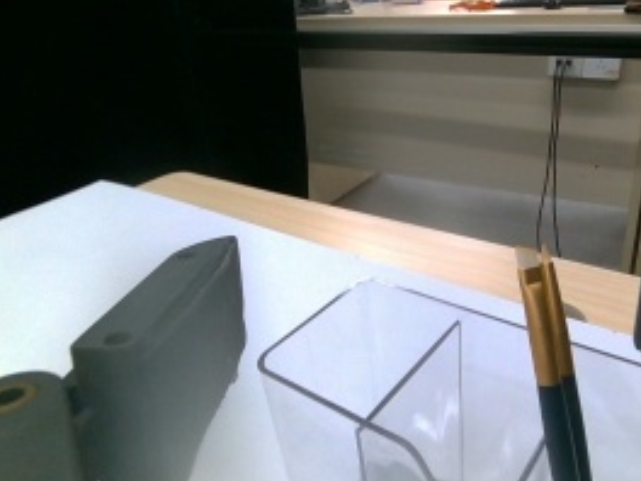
In the real scene, the spot at pixel x=557, y=144 and the spot at pixel x=275, y=375 are separated by 1.4m, point to point.
The distance from the camera to the spot at pixel x=557, y=144 is 1.4m.
The range from the camera to the spot at pixel x=321, y=88 is 1.8m.
The depth at the spot at pixel x=447, y=25 is 1.3m.
